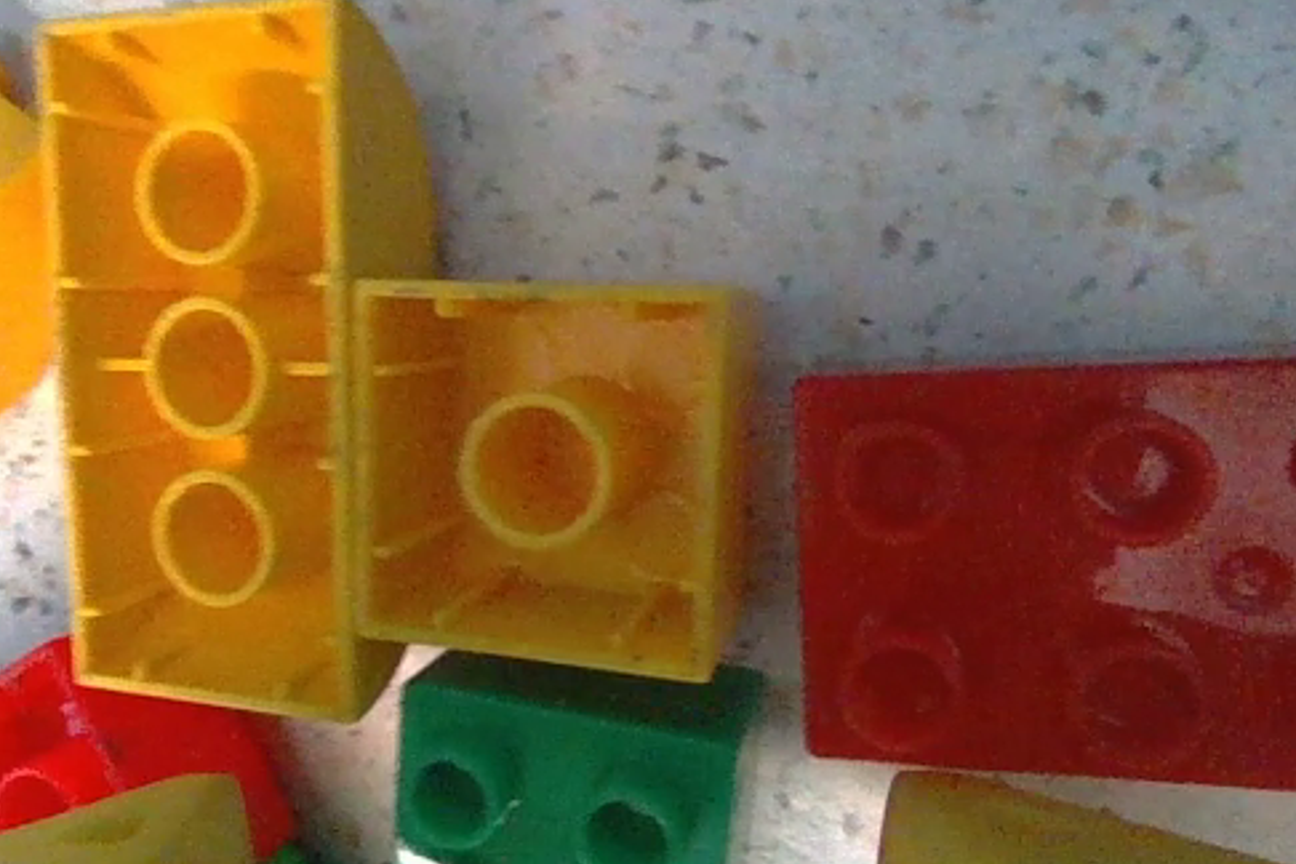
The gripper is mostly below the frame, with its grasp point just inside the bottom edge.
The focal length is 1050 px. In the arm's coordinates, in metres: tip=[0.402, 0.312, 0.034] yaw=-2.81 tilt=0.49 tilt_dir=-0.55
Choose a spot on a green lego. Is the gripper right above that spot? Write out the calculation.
Green lego: at (564, 796)
Spot straight below the gripper: (563, 827)
Error right in the image ≈ 0.000 m
Error up in the image ≈ 0.002 m
Image right, in the arm's axes = (cos(yaw), sin(yaw)) = (cos(-2.81), sin(-2.81)) = (-0.946, -0.326)
Image up, in the arm's axes = (-sin(yaw), cos(yaw)) = (0.326, -0.946)
Move = error right × image right + error up × image up = 0.000 × (-0.946, -0.326) + 0.002 × (0.326, -0.946) = (0.001, -0.002) m
New position = tip + move = (0.402, 0.312) + (0.001, -0.002) = (0.403, 0.310) m
Distance to move = √(0.001² + (-0.002)²) = 0.002 m
Lined up (within 0.02 m)? 0.002 < 0.02, so yes
